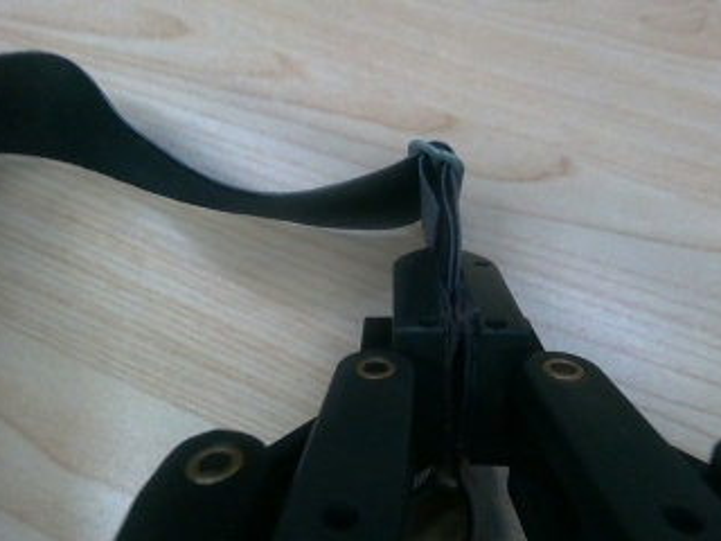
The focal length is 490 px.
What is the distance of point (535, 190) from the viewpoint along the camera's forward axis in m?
0.126

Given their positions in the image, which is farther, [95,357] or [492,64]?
[492,64]

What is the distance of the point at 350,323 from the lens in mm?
116

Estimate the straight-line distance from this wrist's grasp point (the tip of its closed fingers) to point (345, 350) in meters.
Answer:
0.023

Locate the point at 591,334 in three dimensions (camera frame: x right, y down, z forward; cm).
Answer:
(5.5, 1.5, 11.3)

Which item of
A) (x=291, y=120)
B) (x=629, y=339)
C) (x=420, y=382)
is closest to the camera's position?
(x=420, y=382)

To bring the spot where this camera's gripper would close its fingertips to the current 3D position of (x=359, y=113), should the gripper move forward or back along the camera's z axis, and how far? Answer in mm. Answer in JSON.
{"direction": "forward", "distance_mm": 24}

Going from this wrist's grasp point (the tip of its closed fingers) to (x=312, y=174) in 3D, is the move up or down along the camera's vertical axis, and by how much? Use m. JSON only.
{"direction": "up", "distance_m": 0.031}

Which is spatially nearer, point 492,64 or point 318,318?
point 318,318

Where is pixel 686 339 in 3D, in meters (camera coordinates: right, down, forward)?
(0.078, 0.016, 0.112)

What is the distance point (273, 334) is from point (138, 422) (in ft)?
0.112

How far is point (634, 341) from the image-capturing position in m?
0.112

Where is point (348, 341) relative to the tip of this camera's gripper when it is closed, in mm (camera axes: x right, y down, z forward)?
(-19, 10, 3)

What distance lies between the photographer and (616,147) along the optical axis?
0.130 metres

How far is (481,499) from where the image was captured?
8.4 cm

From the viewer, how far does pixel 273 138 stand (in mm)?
134

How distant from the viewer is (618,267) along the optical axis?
11.8 centimetres

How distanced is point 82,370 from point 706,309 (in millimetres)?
147

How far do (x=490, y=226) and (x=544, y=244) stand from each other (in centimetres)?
1.4

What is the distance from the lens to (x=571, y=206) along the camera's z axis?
125 millimetres

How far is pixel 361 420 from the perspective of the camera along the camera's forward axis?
62 mm

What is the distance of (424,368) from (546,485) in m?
0.024

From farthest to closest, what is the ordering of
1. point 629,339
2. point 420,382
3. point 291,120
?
point 291,120, point 629,339, point 420,382

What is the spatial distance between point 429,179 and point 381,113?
0.059 meters

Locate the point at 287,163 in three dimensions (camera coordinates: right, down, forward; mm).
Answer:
(-19, -28, 131)

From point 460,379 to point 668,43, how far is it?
132 millimetres

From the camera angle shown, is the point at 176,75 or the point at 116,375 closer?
the point at 116,375
